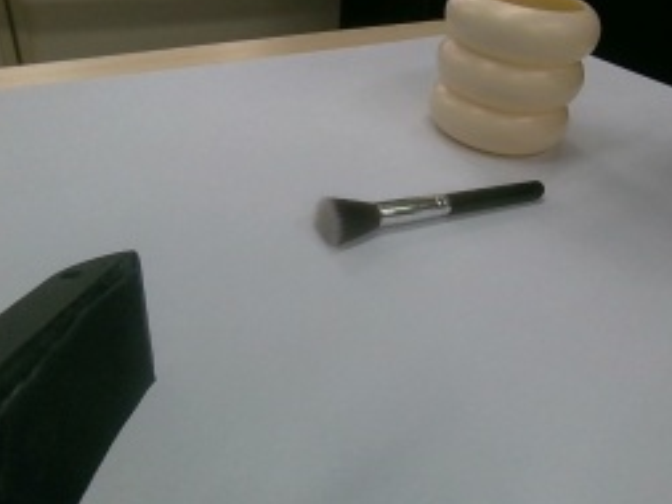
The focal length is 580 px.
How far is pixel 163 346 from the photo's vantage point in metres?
0.23

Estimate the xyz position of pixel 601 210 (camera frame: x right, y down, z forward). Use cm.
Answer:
(16.5, -2.6, 34.9)

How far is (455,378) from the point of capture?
0.756 ft

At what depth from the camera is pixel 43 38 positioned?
141.1cm

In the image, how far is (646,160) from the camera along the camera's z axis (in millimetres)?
414

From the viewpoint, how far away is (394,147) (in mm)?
388

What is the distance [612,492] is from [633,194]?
0.23 metres

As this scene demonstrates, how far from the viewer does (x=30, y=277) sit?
25.3 centimetres

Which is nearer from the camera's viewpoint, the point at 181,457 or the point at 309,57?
the point at 181,457

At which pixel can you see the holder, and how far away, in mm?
[519, 67], 356 mm

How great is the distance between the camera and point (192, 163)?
34.6 centimetres

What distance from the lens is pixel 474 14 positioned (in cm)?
35.2

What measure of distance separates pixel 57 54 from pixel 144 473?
1519 millimetres

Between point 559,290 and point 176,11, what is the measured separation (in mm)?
1535

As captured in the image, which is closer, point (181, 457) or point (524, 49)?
point (181, 457)

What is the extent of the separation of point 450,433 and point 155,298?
0.13 m

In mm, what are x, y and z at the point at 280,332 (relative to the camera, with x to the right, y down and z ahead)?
(-23, 33, 242)

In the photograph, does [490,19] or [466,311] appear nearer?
[466,311]
